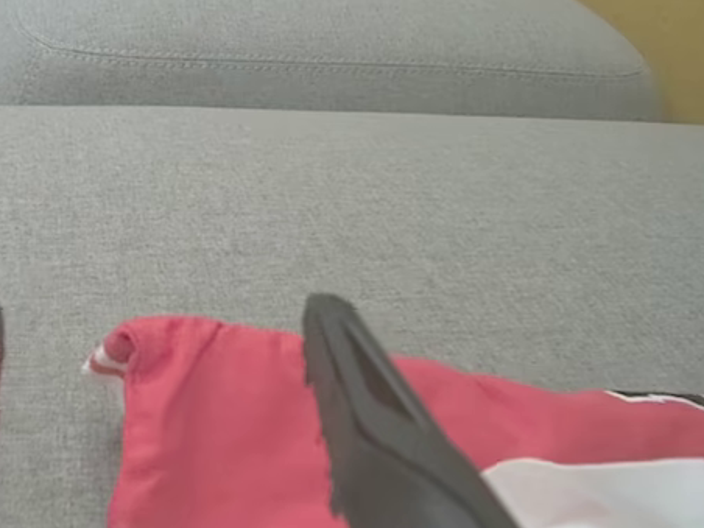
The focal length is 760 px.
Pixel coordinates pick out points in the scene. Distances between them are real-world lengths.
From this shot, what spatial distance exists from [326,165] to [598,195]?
0.119 meters

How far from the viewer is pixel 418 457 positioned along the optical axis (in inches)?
3.21

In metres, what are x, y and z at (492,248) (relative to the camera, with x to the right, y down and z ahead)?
(0.051, -0.006, 0.310)

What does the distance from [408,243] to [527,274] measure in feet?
0.139

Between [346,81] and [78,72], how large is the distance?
19.8cm

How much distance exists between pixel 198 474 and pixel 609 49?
63.6 cm

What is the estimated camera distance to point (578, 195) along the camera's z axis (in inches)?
14.43

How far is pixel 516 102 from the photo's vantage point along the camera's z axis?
0.642m

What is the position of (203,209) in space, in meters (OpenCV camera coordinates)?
(-0.057, -0.021, 0.292)

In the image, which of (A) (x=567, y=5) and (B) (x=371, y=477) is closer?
(B) (x=371, y=477)

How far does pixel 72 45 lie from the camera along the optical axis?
511mm

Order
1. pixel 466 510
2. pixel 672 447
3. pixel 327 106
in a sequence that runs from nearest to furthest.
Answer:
pixel 466 510, pixel 672 447, pixel 327 106

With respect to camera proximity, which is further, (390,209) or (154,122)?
(154,122)

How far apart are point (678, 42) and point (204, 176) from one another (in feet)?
1.888

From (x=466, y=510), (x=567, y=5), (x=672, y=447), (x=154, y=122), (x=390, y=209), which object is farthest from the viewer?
(x=567, y=5)

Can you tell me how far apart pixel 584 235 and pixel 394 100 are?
29.6 centimetres

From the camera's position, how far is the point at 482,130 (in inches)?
16.71

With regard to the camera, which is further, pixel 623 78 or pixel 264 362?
pixel 623 78

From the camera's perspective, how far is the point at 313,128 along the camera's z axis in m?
0.386

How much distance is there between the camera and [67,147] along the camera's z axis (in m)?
0.318

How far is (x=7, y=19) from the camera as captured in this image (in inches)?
21.21

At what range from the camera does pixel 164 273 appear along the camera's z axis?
25.2cm

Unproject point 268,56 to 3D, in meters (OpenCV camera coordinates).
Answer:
(-0.060, -0.152, 0.558)
